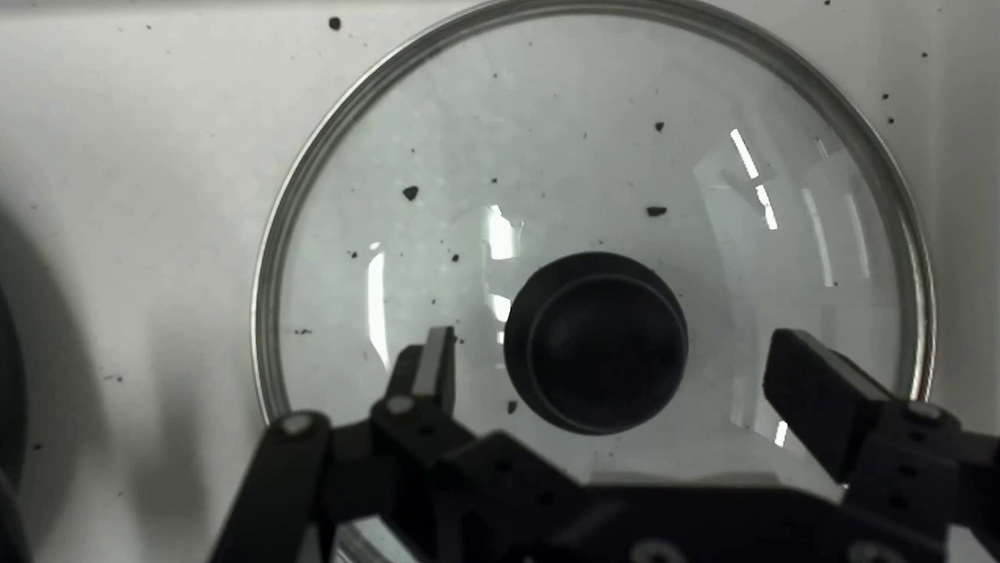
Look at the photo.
estimated width of the black knob (centimetres): 5.4
nearer the camera, the lid or the black knob: black knob
